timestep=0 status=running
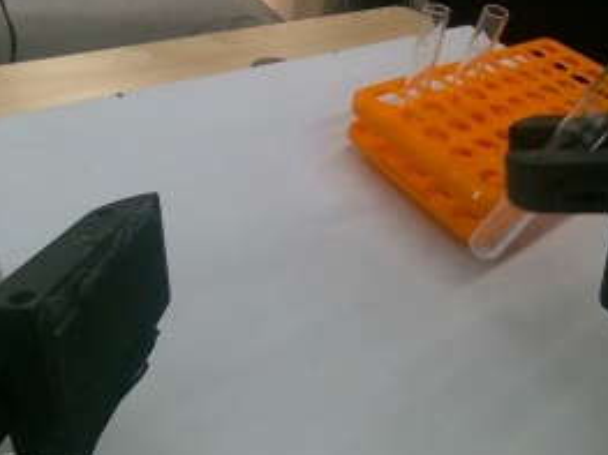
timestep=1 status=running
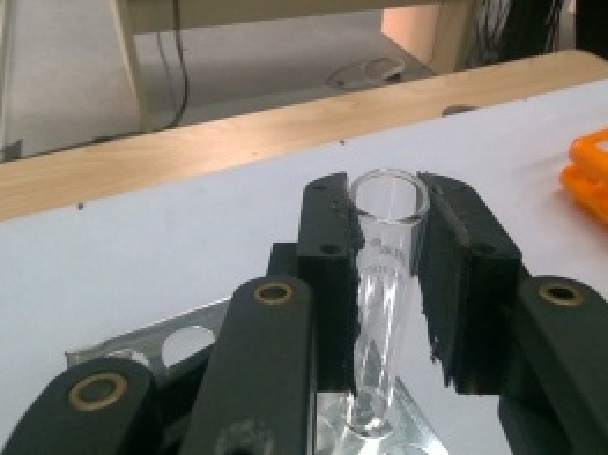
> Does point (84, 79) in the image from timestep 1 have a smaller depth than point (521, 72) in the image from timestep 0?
No
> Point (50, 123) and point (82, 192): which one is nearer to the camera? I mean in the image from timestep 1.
Point (82, 192)
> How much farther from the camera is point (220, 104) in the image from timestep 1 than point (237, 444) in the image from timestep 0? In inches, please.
63 inches
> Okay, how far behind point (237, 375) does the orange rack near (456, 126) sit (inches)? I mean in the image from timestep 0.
Around 3 inches
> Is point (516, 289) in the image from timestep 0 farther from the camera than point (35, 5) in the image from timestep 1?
No
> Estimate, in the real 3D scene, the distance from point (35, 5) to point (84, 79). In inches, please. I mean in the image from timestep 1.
Around 35 inches
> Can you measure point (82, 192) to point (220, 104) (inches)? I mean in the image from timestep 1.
Around 58 inches
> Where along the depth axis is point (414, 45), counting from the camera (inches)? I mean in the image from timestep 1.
Around 81 inches
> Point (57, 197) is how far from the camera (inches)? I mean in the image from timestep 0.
Around 11 inches
